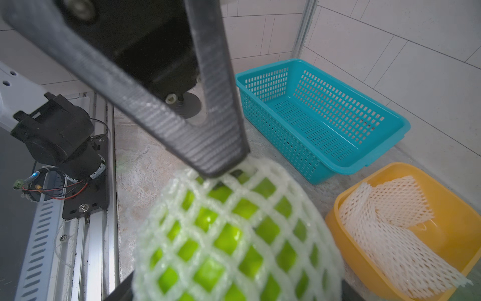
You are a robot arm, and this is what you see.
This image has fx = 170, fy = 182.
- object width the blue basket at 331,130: 0.25 metres
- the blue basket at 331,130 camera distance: 0.50 metres
